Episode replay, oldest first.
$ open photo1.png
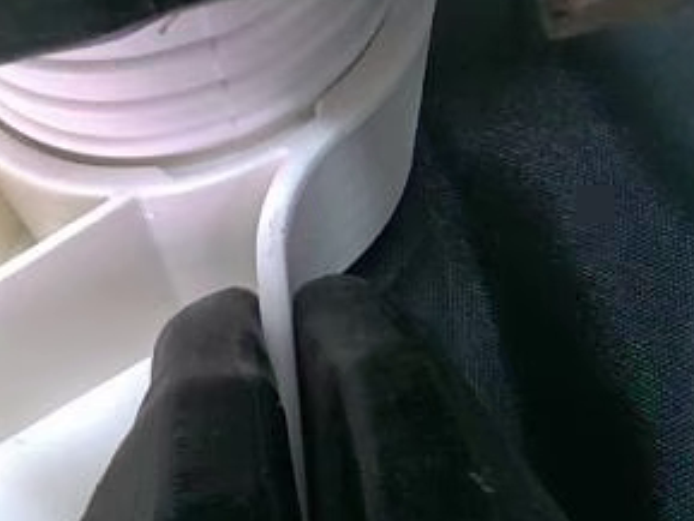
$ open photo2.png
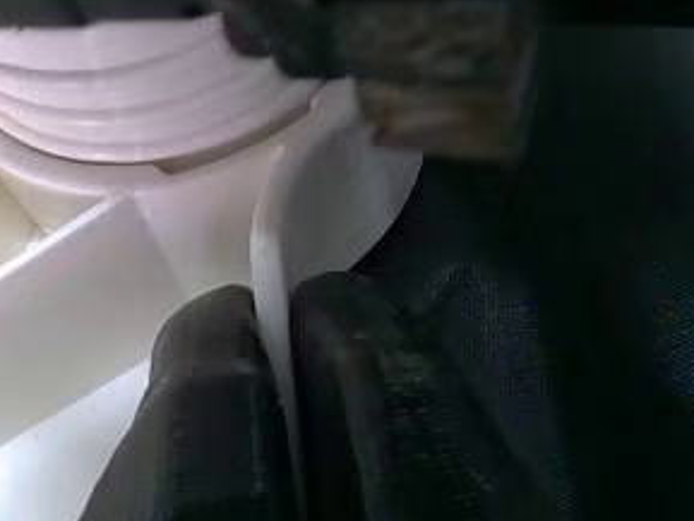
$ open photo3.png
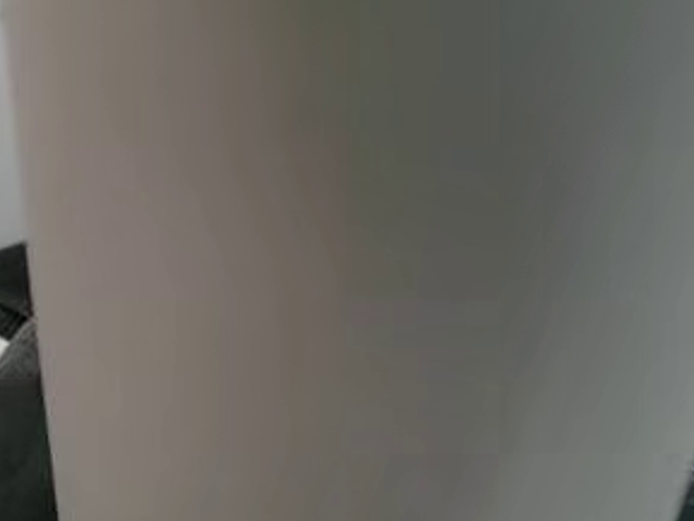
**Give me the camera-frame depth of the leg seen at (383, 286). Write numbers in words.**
Five centimetres.

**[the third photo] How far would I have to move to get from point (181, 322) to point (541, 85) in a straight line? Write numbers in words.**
Two centimetres.

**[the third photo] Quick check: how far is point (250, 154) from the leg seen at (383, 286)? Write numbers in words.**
One centimetre.

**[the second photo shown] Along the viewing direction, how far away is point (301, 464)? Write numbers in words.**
Eight centimetres.

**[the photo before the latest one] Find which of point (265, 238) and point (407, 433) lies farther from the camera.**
Point (265, 238).

